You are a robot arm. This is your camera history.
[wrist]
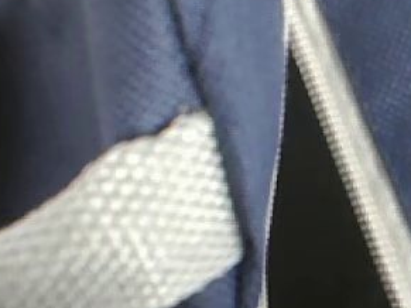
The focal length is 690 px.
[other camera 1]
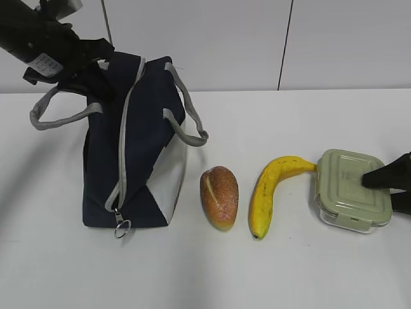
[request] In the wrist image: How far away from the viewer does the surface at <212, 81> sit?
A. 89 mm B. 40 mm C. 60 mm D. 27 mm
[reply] A. 89 mm
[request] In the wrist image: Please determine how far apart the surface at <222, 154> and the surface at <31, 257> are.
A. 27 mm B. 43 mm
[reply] A. 27 mm
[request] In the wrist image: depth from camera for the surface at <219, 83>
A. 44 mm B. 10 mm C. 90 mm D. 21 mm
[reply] C. 90 mm
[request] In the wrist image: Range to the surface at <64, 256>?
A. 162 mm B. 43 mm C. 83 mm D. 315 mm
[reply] C. 83 mm
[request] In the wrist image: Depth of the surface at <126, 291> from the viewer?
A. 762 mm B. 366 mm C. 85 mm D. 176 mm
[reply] C. 85 mm
